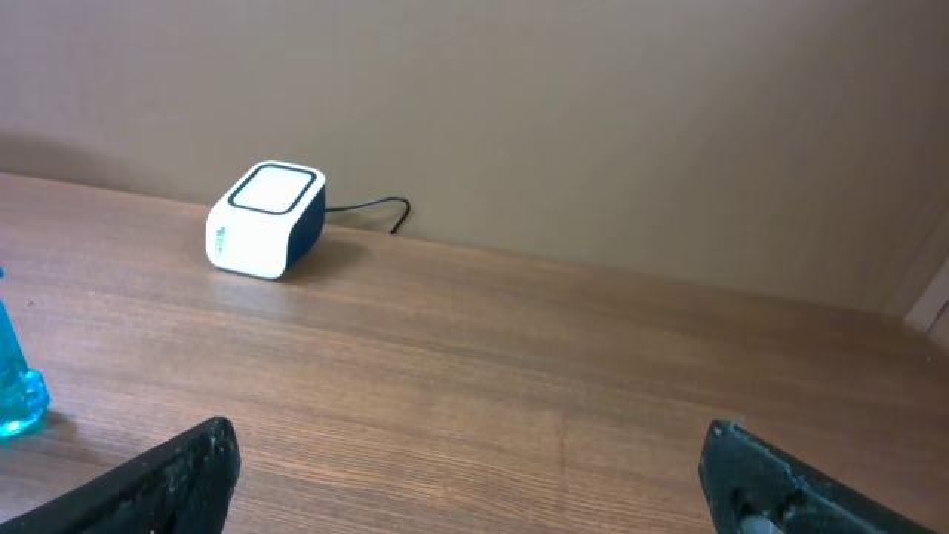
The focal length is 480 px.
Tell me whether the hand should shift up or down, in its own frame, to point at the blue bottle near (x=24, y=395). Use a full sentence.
For pointing at the blue bottle near (x=24, y=395), the required vertical shift in the end effector's frame is down.
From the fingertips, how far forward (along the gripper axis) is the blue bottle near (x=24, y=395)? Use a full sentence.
Along where the gripper points, the separation between its tips and the blue bottle near (x=24, y=395) is 0.152 m.
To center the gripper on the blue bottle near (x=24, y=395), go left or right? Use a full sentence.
To line up with the blue bottle near (x=24, y=395), the gripper must shift left.
